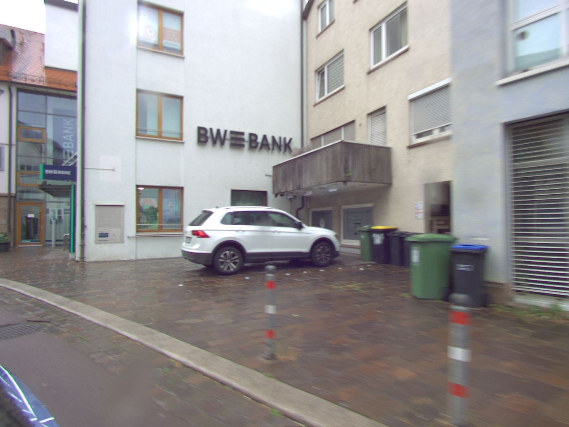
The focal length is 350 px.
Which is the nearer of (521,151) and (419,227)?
(521,151)

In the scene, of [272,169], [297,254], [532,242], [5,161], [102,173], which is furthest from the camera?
[5,161]

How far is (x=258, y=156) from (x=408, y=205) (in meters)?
6.73

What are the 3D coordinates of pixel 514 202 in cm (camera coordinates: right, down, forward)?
(365, -17, 549)

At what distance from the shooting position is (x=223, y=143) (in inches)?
537

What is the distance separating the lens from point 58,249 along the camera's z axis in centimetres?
1697

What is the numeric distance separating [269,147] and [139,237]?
6.02 metres

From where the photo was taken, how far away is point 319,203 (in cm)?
1440

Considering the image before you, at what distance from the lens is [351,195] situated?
12.5 m

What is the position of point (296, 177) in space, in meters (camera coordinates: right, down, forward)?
(0.44, -1.21, 12.24)

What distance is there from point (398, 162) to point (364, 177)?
1.18m

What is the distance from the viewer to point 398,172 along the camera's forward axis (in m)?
10.4

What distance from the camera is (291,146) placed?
15193mm

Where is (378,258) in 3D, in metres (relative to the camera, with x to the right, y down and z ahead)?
(2.75, 1.28, 10.23)

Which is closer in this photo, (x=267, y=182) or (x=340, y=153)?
(x=340, y=153)

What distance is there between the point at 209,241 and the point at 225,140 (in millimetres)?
6523

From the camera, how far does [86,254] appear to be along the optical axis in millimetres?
11758

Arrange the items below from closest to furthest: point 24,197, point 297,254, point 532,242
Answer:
point 532,242 → point 297,254 → point 24,197

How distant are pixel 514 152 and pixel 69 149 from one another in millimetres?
22256

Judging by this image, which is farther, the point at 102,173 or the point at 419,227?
the point at 102,173

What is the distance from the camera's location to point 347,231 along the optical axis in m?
12.8

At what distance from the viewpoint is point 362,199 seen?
1187cm

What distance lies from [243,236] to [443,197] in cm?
565
